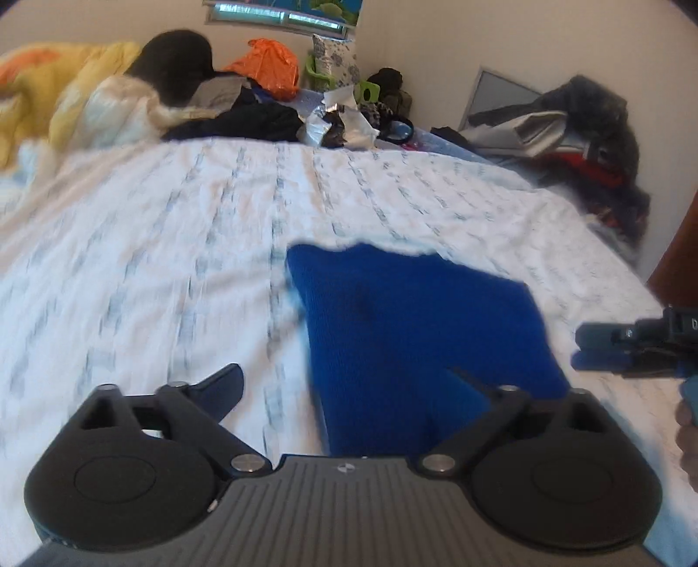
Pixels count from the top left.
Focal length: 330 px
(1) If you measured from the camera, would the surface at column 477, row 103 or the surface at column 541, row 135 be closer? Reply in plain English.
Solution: Looking at the surface at column 477, row 103 and the surface at column 541, row 135, what sits nearer the lens is the surface at column 541, row 135.
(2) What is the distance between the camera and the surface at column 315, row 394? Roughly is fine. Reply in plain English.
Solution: The range from the camera to the surface at column 315, row 394 is 0.2 m.
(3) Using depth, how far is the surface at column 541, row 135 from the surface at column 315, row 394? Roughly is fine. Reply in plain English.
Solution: Going straight from the surface at column 541, row 135 to the surface at column 315, row 394 covers 1.7 m.
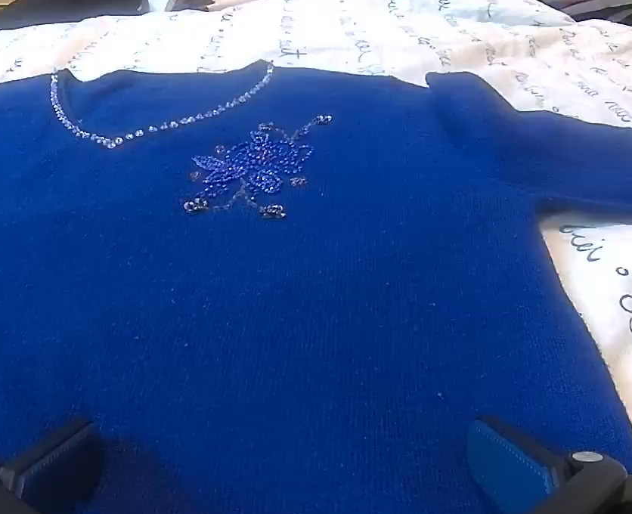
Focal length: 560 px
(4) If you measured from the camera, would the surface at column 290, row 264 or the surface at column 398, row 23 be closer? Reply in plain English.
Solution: Looking at the surface at column 290, row 264 and the surface at column 398, row 23, what sits nearer the lens is the surface at column 290, row 264.
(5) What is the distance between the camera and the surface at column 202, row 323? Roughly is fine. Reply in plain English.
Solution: The range from the camera to the surface at column 202, row 323 is 0.2 m.
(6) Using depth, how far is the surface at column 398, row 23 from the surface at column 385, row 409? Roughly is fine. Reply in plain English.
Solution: Going straight from the surface at column 398, row 23 to the surface at column 385, row 409 covers 0.5 m.
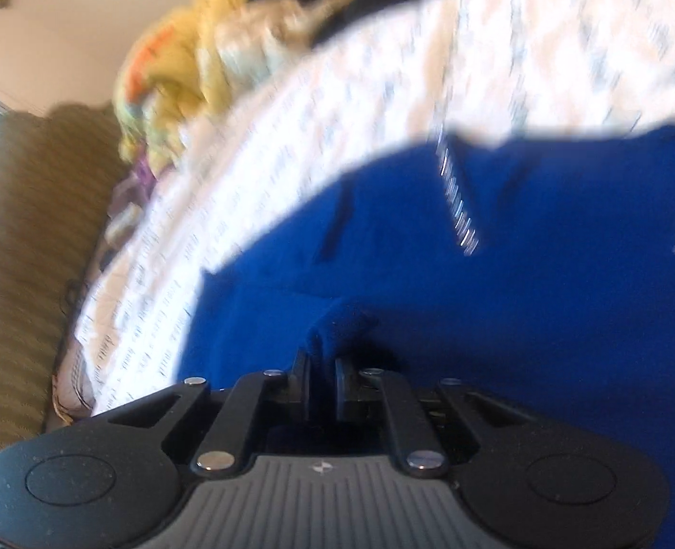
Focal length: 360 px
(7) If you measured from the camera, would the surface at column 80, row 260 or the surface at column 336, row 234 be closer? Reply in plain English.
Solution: Looking at the surface at column 80, row 260 and the surface at column 336, row 234, what sits nearer the lens is the surface at column 336, row 234.
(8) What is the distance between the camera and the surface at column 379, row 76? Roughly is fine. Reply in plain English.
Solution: The range from the camera to the surface at column 379, row 76 is 0.3 m.
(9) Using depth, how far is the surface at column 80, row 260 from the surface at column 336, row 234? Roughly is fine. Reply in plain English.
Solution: Going straight from the surface at column 80, row 260 to the surface at column 336, row 234 covers 1.3 m.
